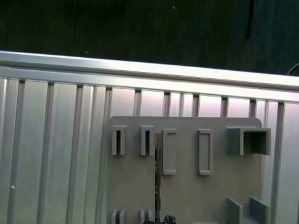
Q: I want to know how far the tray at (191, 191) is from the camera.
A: about 319 mm
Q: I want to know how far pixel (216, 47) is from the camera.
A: about 1190 mm
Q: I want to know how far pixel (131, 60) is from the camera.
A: about 1157 mm
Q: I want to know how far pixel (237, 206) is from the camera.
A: about 289 mm
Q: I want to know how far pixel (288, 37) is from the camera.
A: about 1227 mm
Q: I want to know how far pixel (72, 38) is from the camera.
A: about 1149 mm
